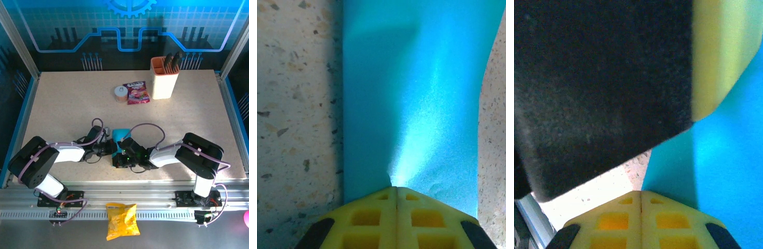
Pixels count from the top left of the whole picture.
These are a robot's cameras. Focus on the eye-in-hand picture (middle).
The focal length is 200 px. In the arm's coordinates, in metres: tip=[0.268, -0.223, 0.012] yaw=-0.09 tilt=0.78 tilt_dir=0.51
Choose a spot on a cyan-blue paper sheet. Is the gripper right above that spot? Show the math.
Cyan-blue paper sheet: at (409, 93)
Where the gripper would land: (394, 196)
Offset right in the image ≈ 0.008 m
Offset up in the image ≈ 0.049 m
Image right, in the arm's axes = (cos(yaw), sin(yaw)) = (cos(-0.09), sin(-0.09)) = (0.996, -0.090)
Image up, in the arm's axes = (-sin(yaw), cos(yaw)) = (0.090, 0.996)
Move = offset right × image right + offset up × image up = 0.008 × (0.996, -0.090) + 0.049 × (0.090, 0.996) = (0.012, 0.048) m
New position = tip + move = (0.268, -0.223) + (0.012, 0.048) = (0.280, -0.175) m
Distance to move = √(0.012² + 0.048²) = 0.049 m
Lined up (within 0.02 m)? 0.049 ≥ 0.02, so no
